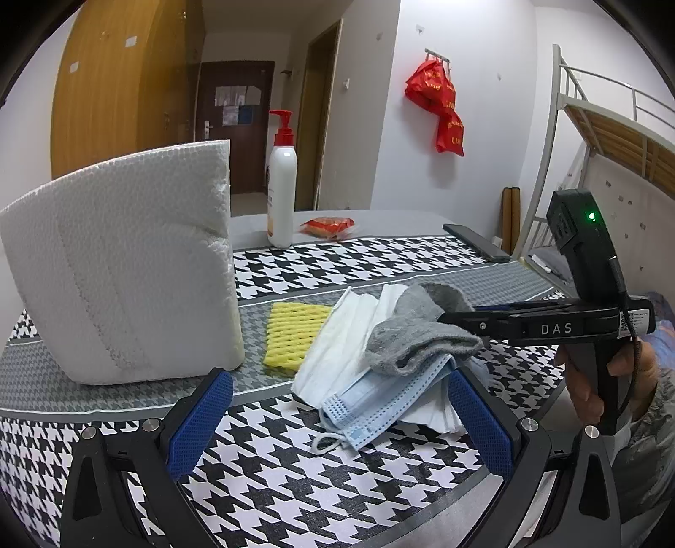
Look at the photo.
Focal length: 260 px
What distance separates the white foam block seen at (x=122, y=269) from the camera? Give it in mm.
107 millimeters
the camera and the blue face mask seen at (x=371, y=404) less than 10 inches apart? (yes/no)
Yes
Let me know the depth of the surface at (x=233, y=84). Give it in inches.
95.7 inches
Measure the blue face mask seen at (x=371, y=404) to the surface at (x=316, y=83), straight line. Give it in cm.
290.4 centimeters
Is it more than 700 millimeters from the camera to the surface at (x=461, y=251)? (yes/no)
No
